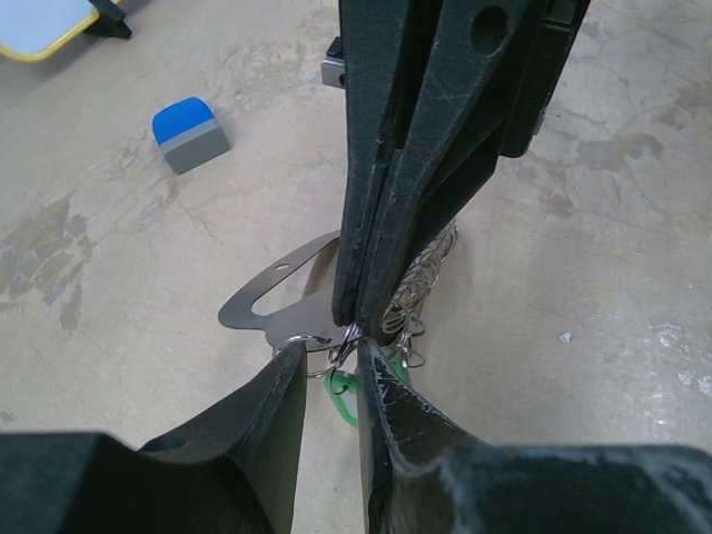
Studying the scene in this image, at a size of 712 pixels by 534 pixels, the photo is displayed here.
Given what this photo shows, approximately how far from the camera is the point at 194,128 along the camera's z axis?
12.71 inches

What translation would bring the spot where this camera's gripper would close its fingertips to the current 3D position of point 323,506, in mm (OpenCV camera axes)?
(-7, 76, 54)

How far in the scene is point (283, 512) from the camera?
3.62 inches

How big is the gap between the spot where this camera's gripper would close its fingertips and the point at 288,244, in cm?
14.3

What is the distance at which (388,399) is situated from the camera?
0.312 ft

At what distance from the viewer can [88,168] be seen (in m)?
0.353

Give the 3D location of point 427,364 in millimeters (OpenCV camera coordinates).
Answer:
(34, 47, 228)

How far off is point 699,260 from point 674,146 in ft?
0.262

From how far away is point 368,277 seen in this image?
124mm

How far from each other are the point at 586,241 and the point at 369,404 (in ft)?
0.658

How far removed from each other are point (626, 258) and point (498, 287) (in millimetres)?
66

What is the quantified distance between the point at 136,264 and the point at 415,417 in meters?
0.255

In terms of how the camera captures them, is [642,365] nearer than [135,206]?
Yes

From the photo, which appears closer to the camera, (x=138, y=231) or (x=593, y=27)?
(x=138, y=231)

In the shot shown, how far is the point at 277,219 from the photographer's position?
29.4cm

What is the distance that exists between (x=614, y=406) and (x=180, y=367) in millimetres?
209

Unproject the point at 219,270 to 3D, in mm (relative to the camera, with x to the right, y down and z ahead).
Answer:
(-80, 2, 280)

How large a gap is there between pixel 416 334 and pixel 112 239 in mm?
207

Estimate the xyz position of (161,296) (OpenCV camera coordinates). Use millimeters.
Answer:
(-113, 17, 277)

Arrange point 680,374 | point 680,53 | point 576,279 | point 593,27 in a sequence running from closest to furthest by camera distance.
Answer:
1. point 680,374
2. point 576,279
3. point 680,53
4. point 593,27

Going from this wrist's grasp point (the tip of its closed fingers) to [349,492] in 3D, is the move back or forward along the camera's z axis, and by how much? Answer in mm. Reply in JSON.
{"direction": "forward", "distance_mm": 55}

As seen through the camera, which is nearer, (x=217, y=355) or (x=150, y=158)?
(x=217, y=355)

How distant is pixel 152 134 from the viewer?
362mm

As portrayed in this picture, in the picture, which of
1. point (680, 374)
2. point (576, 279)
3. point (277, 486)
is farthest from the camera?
point (576, 279)

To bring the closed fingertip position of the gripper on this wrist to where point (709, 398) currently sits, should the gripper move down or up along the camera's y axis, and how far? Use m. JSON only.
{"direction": "down", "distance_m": 0.029}

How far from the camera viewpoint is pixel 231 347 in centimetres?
25.0

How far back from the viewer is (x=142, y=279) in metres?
0.286
